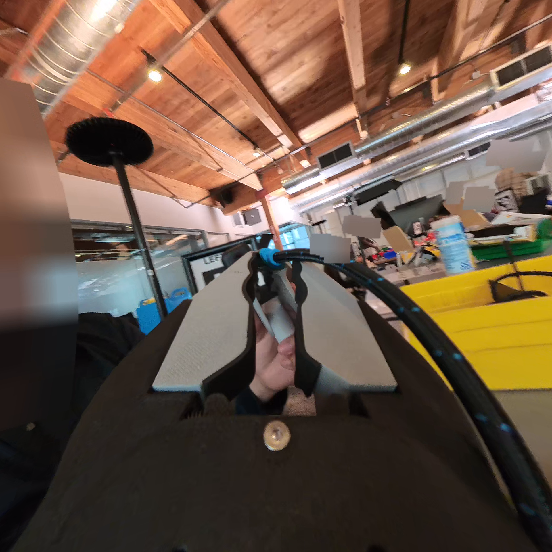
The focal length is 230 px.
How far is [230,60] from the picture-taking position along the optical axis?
235.6cm

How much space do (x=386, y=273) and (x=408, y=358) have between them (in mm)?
1543

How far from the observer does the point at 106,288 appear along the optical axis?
3.742m

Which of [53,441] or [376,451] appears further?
[53,441]

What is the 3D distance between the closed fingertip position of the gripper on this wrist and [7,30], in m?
3.214

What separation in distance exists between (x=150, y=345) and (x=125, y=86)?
3.717 m

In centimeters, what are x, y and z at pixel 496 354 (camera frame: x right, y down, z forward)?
(24.2, 8.7, 25.4)

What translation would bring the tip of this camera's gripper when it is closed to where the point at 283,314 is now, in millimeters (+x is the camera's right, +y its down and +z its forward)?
(8, 55, 96)

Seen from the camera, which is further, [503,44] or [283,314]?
[503,44]

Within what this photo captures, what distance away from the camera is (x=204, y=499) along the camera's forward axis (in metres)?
0.041

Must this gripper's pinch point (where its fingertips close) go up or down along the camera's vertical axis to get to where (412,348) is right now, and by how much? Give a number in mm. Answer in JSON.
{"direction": "down", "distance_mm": 37}

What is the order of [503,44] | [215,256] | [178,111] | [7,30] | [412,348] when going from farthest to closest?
[503,44]
[178,111]
[7,30]
[215,256]
[412,348]

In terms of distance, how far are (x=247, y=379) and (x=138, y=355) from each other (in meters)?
0.034

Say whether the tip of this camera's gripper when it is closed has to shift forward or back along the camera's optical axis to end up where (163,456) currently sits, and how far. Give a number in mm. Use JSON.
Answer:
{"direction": "back", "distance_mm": 106}

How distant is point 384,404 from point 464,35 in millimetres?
4583

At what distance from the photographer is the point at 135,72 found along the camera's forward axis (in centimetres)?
248.7

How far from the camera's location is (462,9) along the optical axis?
8.702 ft

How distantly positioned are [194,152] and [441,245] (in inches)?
148.92

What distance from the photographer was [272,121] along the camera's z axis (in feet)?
10.823

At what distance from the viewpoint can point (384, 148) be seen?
4246 millimetres

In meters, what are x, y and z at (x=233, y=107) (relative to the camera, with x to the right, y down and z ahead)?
(-0.609, -2.434, 3.348)

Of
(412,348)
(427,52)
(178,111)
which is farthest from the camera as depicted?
(427,52)

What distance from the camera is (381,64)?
3.378m

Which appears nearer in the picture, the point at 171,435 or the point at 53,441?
the point at 171,435

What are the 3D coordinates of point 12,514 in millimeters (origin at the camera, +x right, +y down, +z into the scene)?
(-234, 211, 205)

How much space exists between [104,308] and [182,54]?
3510 millimetres

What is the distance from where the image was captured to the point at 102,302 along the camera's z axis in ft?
11.883
